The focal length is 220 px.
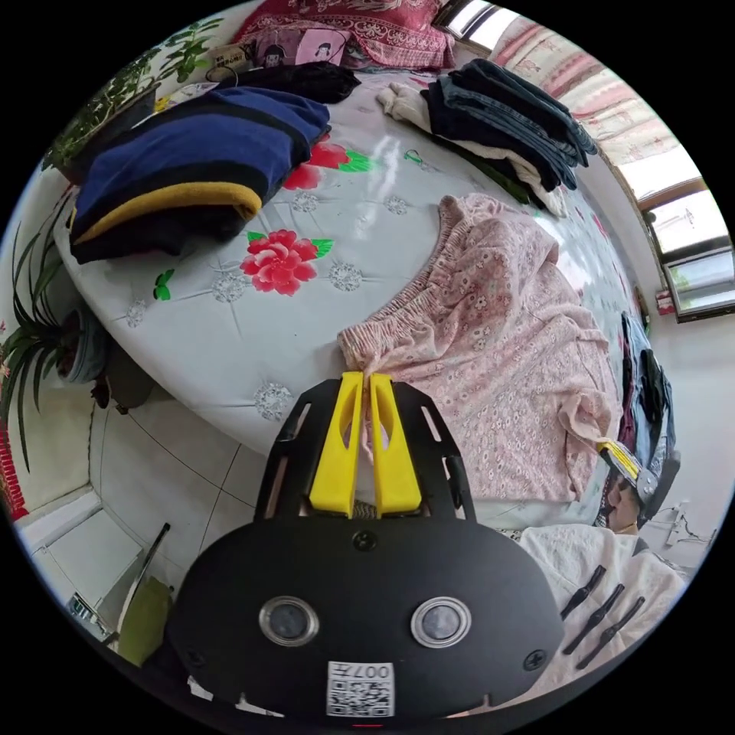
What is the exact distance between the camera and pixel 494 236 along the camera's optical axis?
19.2 centimetres

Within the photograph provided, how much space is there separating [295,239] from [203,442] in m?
1.025

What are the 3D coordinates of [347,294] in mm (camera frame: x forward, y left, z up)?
(204, 23, 78)

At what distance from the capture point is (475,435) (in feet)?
0.743

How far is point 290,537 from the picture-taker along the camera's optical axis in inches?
1.80

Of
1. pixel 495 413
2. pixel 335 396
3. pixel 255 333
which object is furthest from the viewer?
pixel 495 413

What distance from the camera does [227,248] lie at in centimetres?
17.2

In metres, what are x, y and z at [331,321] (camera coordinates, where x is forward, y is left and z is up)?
(0.196, 0.037, 0.049)

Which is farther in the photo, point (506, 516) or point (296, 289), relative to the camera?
point (506, 516)

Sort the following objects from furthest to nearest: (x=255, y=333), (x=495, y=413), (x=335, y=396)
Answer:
(x=495, y=413)
(x=255, y=333)
(x=335, y=396)

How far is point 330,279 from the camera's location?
0.200 meters

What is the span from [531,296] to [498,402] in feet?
0.633

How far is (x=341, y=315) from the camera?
20.0cm

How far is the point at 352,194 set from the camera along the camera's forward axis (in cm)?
21.4

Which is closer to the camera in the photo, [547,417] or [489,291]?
[489,291]

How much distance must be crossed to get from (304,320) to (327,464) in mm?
150

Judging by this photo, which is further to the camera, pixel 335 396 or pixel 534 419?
pixel 534 419

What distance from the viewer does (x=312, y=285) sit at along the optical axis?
0.639ft

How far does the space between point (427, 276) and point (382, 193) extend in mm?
136

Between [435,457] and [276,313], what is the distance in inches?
6.92

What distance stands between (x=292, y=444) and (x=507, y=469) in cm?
28.4

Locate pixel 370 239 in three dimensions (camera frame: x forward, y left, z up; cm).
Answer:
(21.6, 0.1, 15.1)

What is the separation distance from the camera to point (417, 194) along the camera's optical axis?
9.51 inches
